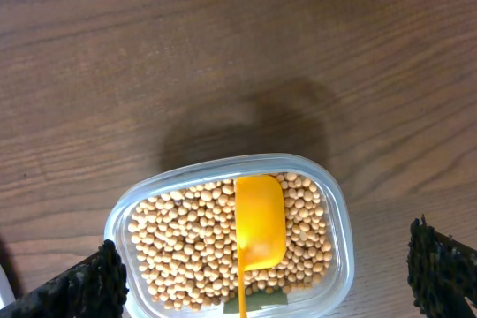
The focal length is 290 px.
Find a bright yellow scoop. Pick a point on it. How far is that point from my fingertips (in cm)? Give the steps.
Where the fingertips would meet: at (254, 262), depth ≈ 9.5 cm
Bright yellow scoop: at (261, 208), depth ≈ 19.0 cm
Forward = object depth − fingertip depth = 19.0 − 9.5 = 9.5 cm
Right of the fingertips ≈ 0.4 cm
Down from the fingertips ≈ -0.1 cm
Total distance = √(forward² + right² + down²) = √(9.5² + 0.4² + (-0.1)²) = 9.5 cm
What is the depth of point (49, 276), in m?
0.278
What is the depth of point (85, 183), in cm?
25.8
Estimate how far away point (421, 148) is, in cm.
24.6
